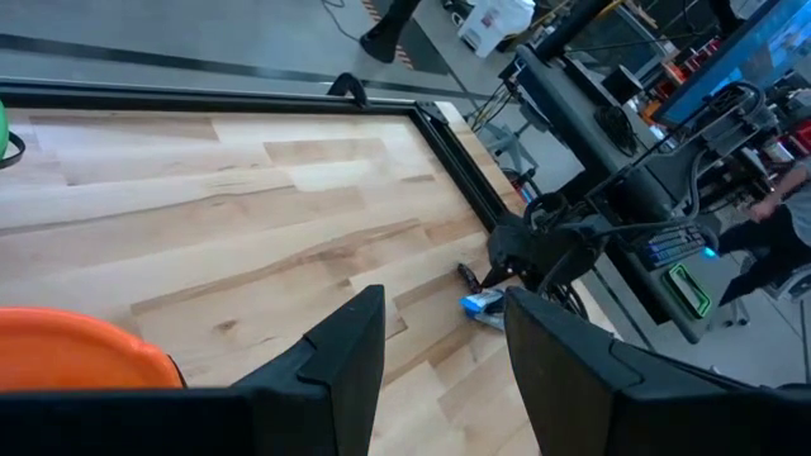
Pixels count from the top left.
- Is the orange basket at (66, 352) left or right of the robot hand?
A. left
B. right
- A. left
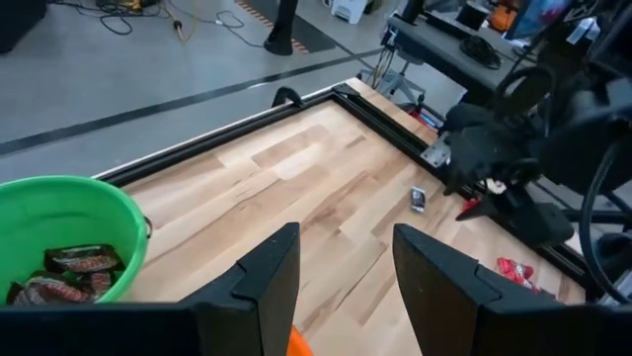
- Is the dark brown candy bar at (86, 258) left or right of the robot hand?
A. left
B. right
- A. left
